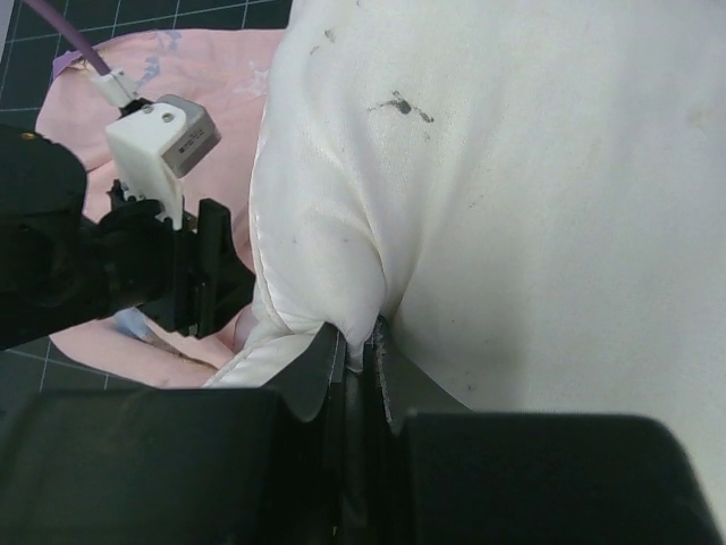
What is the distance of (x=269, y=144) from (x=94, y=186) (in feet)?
1.449

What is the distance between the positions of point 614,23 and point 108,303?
11.08 inches

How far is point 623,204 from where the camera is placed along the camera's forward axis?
0.488 feet

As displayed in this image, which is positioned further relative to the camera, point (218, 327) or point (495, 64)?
point (218, 327)

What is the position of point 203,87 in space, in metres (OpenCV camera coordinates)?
(-0.176, -0.201, 0.482)

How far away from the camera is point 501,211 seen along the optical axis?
149 millimetres

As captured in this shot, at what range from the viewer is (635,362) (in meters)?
0.151

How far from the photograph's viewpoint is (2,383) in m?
0.556

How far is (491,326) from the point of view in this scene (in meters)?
0.157

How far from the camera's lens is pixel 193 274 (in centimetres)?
30.2

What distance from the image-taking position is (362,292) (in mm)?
132

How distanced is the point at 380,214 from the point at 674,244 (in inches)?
3.89

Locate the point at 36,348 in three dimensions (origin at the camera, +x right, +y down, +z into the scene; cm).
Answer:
(-40.6, 9.4, 54.4)

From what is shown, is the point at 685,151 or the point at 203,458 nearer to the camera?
the point at 203,458

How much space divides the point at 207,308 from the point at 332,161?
209mm

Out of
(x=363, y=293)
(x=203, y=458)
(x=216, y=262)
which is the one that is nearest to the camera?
(x=203, y=458)

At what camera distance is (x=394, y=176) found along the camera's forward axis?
0.140m

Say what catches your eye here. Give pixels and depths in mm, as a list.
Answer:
- pink pillowcase [228, 69]: 477 mm
- pillow [545, 204]: 149 mm
